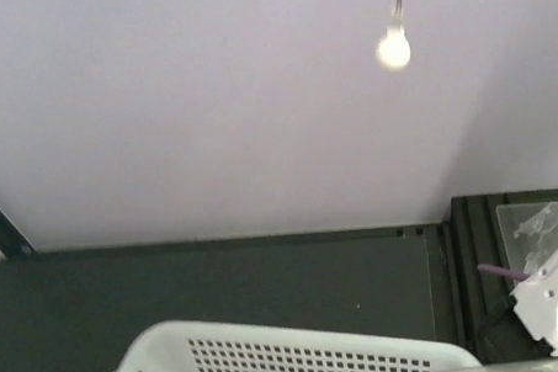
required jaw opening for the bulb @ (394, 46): 4 cm
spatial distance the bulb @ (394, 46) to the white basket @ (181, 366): 43 cm
